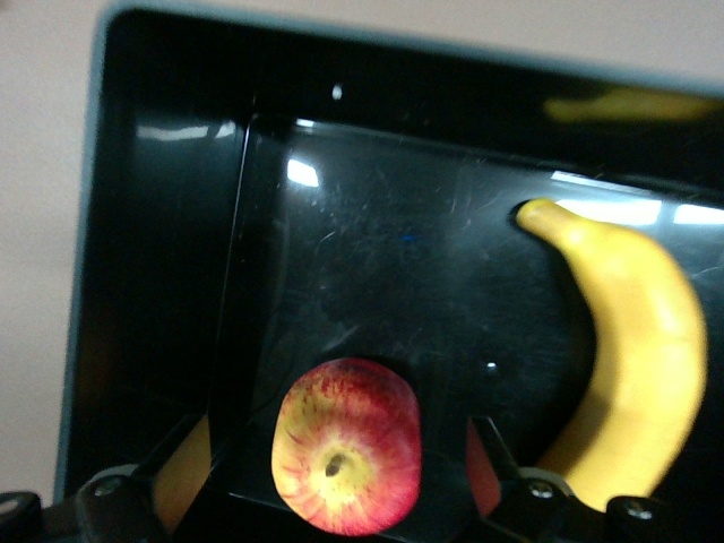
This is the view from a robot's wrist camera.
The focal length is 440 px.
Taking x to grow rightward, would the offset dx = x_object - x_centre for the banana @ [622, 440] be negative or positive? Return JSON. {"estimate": "positive"}
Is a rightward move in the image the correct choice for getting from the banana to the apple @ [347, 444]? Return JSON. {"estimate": "no"}
